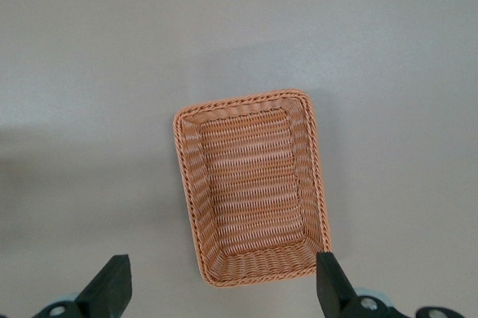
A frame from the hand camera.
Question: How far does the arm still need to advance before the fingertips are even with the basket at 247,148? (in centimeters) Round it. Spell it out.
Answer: forty-four centimetres

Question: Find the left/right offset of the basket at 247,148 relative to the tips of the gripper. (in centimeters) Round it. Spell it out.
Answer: two centimetres to the right

